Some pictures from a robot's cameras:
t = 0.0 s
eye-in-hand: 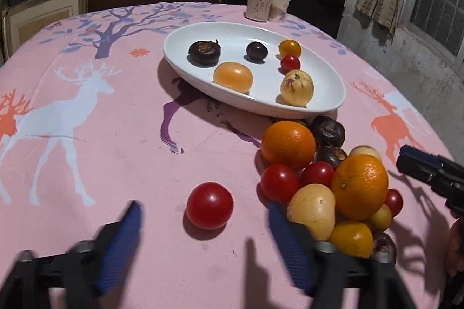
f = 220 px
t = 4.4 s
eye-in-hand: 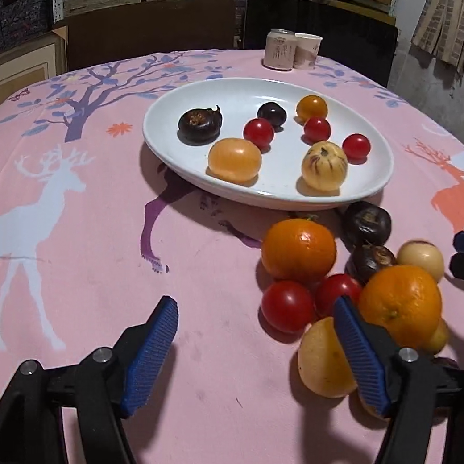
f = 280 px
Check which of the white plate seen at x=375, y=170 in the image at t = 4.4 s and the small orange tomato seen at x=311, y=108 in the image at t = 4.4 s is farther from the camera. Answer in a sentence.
Of the white plate seen at x=375, y=170 in the image at t = 4.4 s and the small orange tomato seen at x=311, y=108 in the image at t = 4.4 s, the one sitting further away is the small orange tomato.
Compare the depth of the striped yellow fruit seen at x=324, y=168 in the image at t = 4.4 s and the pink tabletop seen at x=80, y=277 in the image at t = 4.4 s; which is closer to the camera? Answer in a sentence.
Comparing the striped yellow fruit seen at x=324, y=168 in the image at t = 4.4 s and the pink tabletop seen at x=80, y=277 in the image at t = 4.4 s, the smaller distance from the camera belongs to the pink tabletop.
